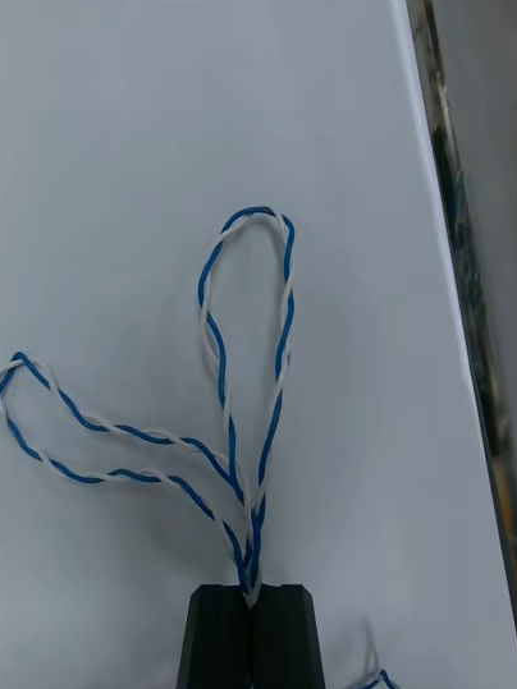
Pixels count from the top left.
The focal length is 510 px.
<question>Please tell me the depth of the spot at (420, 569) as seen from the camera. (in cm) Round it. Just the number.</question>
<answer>12</answer>
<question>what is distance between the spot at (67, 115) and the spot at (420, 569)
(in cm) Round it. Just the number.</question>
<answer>12</answer>
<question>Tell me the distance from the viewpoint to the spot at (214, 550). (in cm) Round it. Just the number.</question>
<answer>11</answer>
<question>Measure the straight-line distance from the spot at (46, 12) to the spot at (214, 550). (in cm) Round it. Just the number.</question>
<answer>12</answer>
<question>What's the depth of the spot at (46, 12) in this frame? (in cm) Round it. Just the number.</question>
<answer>10</answer>
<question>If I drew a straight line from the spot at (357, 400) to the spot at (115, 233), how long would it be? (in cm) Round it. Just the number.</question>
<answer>6</answer>
